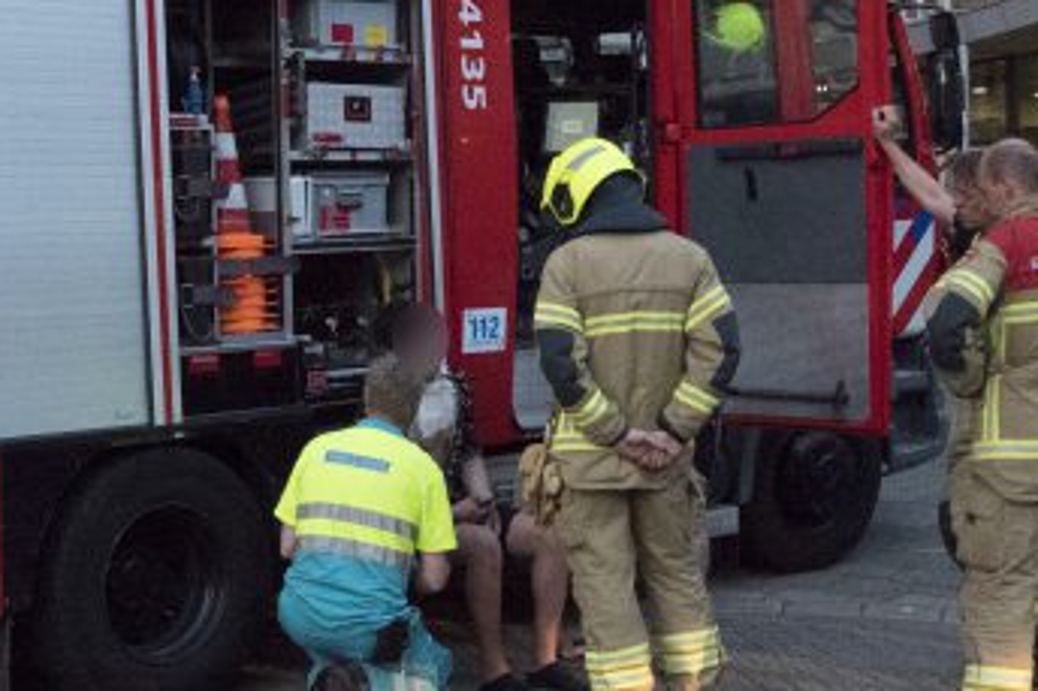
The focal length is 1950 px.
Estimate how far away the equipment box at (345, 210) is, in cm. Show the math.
Edge pixels: (290, 209), (392, 206)
Physical span ≈ 35.7 cm
Span in pixels = √((392 - 290)² + (209 - 206)²) = 102 px
Distance = focal length × physical span / span in pixels = 1950 × 35.7 / 102 = 682.5 cm
